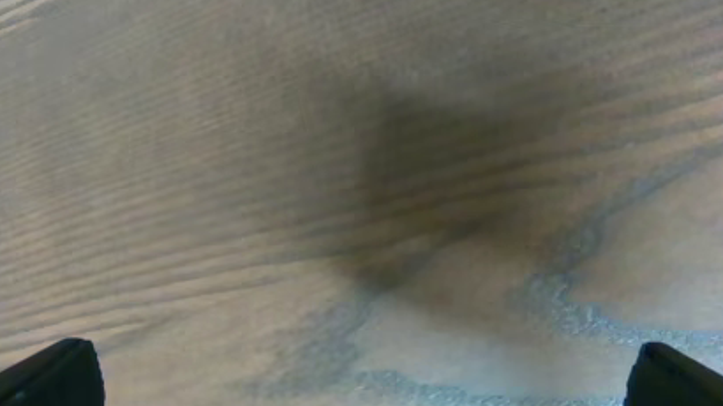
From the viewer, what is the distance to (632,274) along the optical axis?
0.203 m

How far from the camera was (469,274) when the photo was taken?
0.722ft

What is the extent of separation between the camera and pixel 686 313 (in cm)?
19.7

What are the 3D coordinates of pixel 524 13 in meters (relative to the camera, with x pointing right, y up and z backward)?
(0.065, 0.076, -0.224)

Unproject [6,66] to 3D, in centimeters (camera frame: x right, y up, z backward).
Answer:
(-19.7, 7.6, -31.0)

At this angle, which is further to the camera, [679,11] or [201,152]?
[201,152]

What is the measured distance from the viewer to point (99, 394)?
0.099 m

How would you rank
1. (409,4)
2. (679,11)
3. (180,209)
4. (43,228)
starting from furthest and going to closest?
(43,228), (180,209), (409,4), (679,11)

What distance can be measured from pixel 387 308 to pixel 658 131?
4.72 inches

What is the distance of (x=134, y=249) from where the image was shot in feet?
0.882

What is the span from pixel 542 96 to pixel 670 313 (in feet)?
0.292

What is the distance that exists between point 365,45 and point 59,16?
0.180m

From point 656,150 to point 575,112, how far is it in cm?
3.1

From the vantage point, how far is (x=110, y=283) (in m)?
0.271

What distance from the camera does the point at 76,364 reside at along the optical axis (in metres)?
0.090

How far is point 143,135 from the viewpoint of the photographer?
10.82 inches

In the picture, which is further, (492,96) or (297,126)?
(297,126)

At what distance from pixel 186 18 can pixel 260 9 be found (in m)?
0.041

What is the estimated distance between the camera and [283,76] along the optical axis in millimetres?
255

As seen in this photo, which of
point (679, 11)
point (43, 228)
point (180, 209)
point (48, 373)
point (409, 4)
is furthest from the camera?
point (43, 228)

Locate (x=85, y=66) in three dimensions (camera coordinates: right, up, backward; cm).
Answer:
(-14.4, 7.1, -29.2)

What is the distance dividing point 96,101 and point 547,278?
231 millimetres

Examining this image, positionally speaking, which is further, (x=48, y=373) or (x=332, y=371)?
(x=332, y=371)
